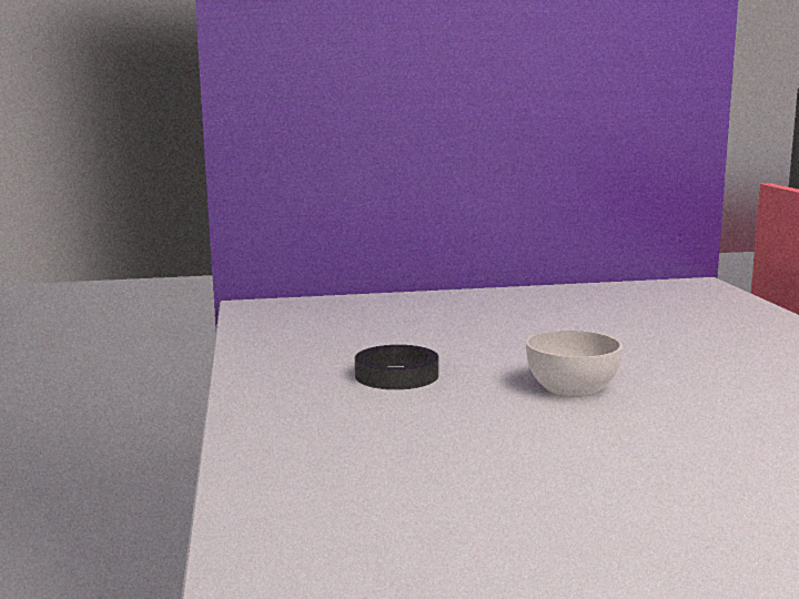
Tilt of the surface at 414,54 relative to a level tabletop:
90°
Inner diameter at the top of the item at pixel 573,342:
102 millimeters
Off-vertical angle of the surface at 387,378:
0°
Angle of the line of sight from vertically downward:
76°
